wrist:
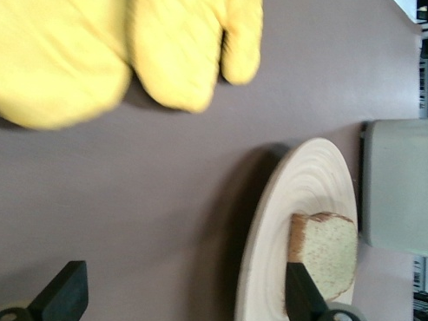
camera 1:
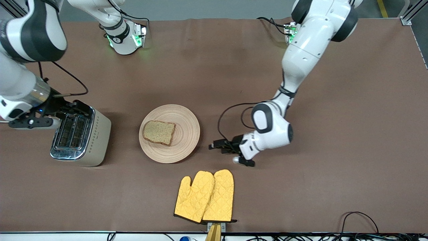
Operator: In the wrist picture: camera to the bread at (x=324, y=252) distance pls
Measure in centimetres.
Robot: 39.7 centimeters.
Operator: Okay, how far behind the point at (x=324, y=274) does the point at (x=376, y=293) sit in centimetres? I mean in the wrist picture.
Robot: 37.6 centimeters.
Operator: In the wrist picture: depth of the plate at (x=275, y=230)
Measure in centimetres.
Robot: 33.3 centimeters.
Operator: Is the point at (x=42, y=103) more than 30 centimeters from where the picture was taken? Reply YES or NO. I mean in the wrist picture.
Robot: NO.
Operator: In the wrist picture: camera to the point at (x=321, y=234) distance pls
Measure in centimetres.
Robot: 38.9 centimeters.
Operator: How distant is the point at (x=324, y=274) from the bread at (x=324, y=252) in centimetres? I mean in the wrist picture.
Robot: 2.8 centimeters.
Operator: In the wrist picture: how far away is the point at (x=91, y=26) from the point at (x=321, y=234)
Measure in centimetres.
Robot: 32.3 centimeters.
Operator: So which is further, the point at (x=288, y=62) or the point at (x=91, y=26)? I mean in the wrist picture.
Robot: The point at (x=288, y=62).
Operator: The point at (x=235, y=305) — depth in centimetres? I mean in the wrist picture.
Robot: 32.7 centimeters.
